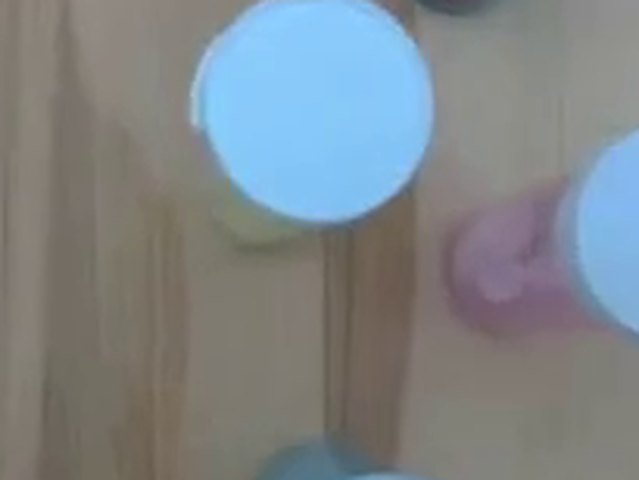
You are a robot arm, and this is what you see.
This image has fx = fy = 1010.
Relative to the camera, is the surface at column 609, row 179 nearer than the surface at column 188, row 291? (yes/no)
Yes

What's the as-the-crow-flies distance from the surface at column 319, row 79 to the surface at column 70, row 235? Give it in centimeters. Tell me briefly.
Close to 6.9 cm.

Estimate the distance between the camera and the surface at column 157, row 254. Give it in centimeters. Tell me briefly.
Looks like 16.9 cm.

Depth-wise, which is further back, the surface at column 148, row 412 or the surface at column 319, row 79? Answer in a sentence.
It's the surface at column 148, row 412.

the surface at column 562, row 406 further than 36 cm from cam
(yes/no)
No

